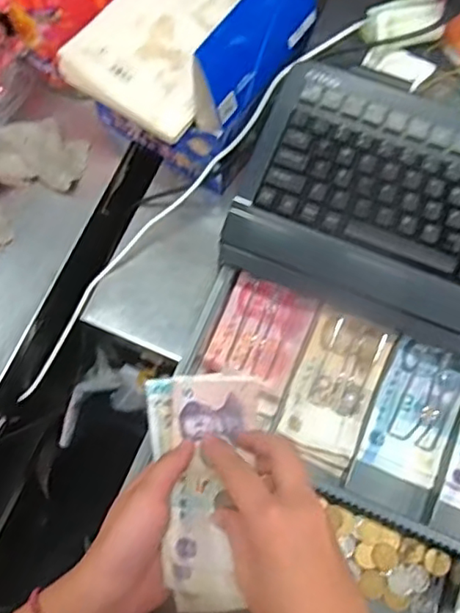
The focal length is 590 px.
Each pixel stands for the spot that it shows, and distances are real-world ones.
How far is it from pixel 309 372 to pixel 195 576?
205 mm

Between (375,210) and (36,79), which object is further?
(36,79)

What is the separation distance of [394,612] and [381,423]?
5.80 inches

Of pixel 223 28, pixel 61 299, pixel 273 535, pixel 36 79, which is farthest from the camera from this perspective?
pixel 36 79

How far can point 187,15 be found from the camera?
567 mm

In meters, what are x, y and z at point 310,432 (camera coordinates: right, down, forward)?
(0.069, 0.110, 0.515)

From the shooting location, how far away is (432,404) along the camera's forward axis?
0.525m

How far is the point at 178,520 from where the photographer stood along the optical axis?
1.329 feet

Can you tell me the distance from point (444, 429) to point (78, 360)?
463 mm

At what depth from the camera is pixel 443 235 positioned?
480 millimetres

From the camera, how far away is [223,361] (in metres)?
0.544

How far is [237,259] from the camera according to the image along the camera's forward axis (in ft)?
1.696

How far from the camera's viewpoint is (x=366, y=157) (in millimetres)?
494

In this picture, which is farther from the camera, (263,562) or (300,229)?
(300,229)

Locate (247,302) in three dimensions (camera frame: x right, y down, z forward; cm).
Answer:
(1.5, -0.4, 54.3)

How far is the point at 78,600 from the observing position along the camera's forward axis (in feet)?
1.187

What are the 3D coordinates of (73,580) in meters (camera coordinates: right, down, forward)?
(-0.099, 0.173, 0.367)

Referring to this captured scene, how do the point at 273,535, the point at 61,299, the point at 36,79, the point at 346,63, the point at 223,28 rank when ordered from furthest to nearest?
the point at 36,79, the point at 61,299, the point at 346,63, the point at 223,28, the point at 273,535

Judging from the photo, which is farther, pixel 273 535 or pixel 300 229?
pixel 300 229

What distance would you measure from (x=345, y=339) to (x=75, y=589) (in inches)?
11.57

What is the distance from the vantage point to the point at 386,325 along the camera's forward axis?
513mm

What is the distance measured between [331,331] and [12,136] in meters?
0.389

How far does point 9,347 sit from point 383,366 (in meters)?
0.358
